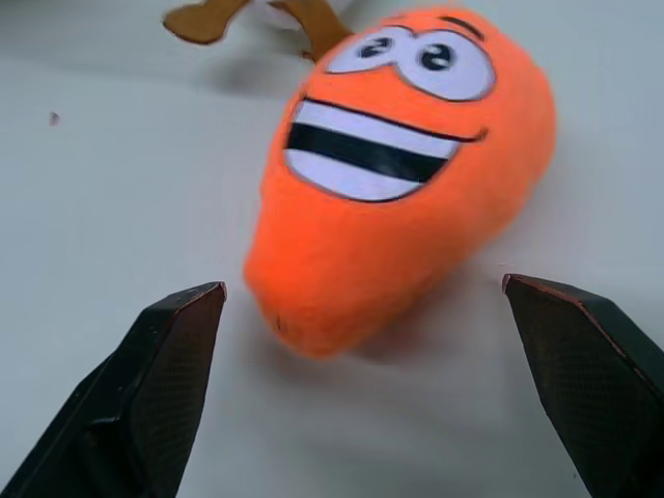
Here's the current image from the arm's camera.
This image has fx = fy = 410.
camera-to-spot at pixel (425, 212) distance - 9.1 centimeters
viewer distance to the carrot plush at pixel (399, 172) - 9.2 centimeters
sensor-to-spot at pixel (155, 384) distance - 6.5 centimeters
